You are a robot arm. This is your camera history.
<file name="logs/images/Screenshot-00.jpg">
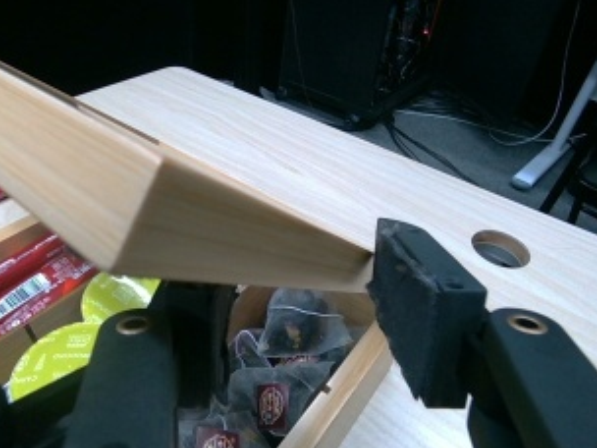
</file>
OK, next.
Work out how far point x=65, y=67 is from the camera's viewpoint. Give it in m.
1.3 metres
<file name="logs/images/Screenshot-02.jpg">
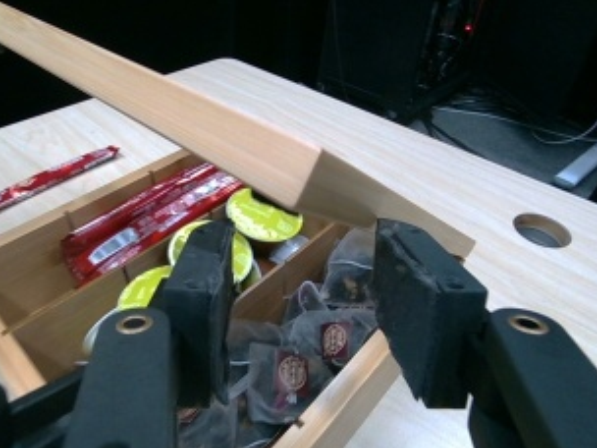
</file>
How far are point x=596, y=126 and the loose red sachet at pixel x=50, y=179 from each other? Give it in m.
2.1 metres
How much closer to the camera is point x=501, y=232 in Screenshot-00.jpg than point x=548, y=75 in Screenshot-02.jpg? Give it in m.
1.3 metres
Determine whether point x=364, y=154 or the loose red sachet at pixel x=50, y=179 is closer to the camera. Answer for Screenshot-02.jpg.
the loose red sachet at pixel x=50, y=179
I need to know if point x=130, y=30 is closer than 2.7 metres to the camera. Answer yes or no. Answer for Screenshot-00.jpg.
yes
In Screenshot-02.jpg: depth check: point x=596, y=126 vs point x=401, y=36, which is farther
point x=596, y=126
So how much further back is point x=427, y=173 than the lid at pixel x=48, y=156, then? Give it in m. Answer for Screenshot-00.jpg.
0.4 metres
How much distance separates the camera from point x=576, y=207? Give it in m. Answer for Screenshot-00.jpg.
1.2 metres
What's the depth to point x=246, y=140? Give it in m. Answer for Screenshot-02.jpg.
0.1 metres
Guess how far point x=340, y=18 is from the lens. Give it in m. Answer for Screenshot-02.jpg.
1.7 metres
